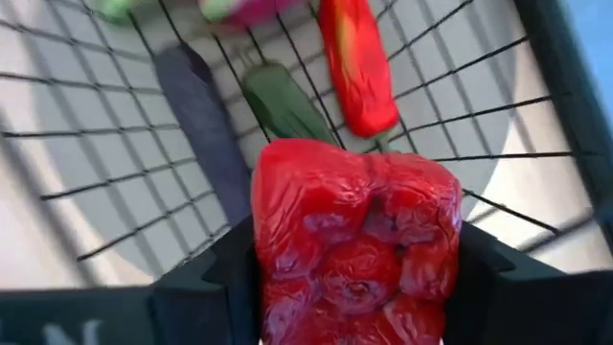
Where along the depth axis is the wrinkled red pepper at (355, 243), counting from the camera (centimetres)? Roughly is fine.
7 cm.
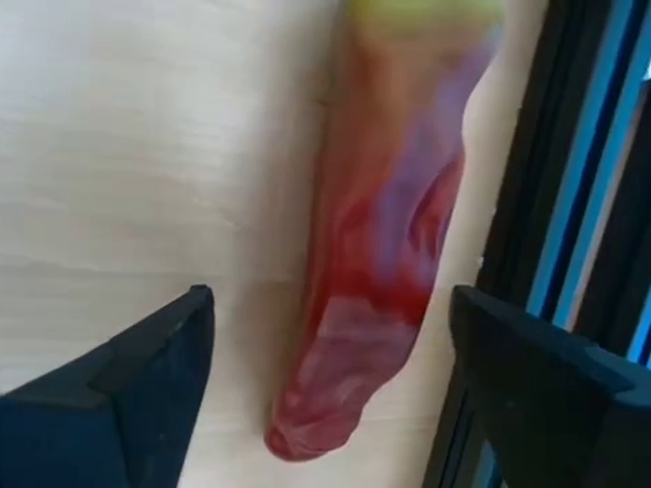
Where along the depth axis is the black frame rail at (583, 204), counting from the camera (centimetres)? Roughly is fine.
13 cm.
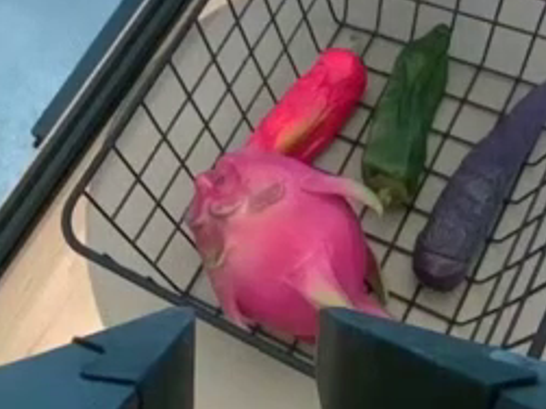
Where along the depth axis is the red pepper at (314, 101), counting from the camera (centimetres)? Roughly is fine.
46 cm.
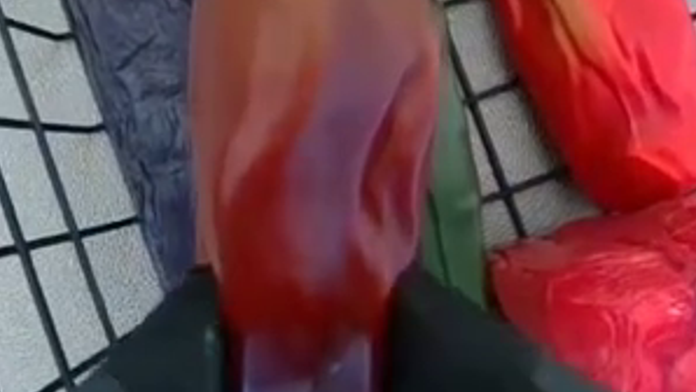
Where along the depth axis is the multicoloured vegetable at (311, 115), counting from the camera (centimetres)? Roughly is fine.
9 cm.
